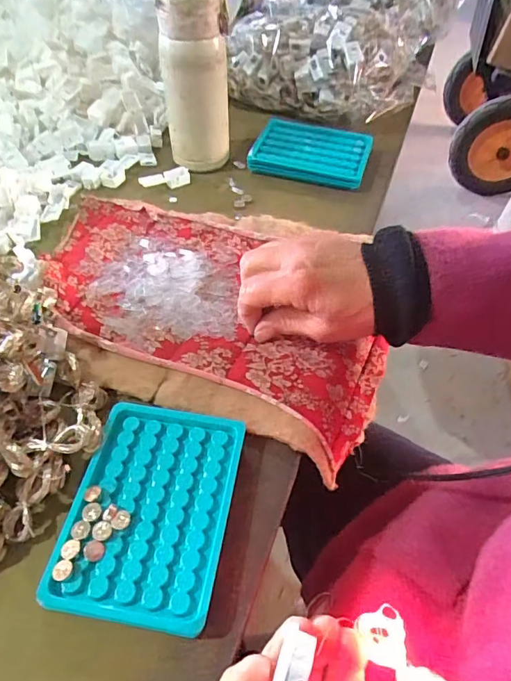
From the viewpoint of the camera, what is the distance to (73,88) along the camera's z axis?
578 millimetres

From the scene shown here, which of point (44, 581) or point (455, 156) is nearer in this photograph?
point (44, 581)

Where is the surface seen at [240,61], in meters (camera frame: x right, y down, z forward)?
(-0.019, -0.358, 0.616)

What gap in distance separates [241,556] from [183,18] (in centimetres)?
46.3

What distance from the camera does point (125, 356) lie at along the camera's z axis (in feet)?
1.205

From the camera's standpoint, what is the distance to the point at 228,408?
0.341 m

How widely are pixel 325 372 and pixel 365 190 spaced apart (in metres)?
0.260

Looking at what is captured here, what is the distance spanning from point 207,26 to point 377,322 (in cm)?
33.5

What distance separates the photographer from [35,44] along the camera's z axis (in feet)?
1.885

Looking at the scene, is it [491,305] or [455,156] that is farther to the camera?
[455,156]

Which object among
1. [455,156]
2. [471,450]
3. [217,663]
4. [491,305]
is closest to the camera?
[217,663]

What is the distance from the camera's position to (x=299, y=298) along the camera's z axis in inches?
12.76

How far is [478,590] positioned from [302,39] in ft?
1.970

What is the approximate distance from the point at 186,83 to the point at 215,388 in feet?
1.064

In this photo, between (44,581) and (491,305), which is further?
(491,305)

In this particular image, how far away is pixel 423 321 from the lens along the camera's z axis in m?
0.326

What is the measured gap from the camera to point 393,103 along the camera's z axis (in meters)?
0.614

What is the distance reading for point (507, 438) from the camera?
111.5 cm

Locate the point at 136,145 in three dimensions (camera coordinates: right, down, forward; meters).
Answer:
(-0.142, -0.231, 0.565)

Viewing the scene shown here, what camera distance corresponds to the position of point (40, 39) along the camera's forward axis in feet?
1.889

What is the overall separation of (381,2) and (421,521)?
2.119ft

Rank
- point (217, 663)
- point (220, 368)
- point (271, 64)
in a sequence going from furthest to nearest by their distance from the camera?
point (271, 64) > point (220, 368) > point (217, 663)

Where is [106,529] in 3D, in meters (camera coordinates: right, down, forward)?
(-0.089, 0.113, 0.273)
